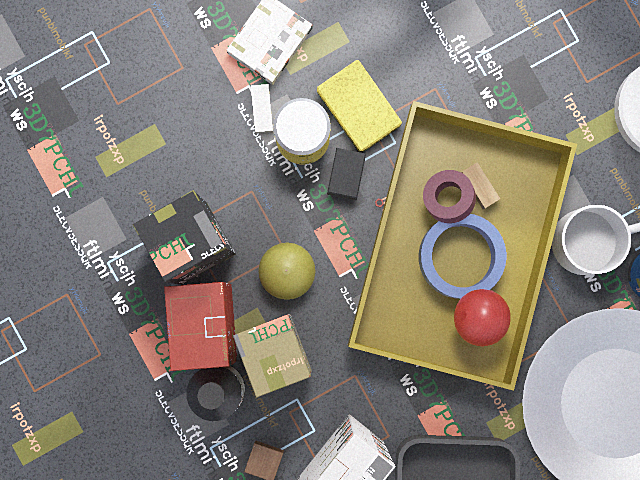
distance from the spot at pixel (594, 127) to the block located at (481, 186)	0.16 metres.
the spot at pixel (331, 368) depth value	1.84 metres.
depth at the box located at (273, 355)	1.65 metres.
the block located at (481, 186) camera depth	1.82 metres.
the spot at pixel (412, 165) camera depth	1.84 metres.
the spot at pixel (594, 127) z-depth	1.85 metres.
the spot at pixel (384, 103) camera depth	1.82 metres.
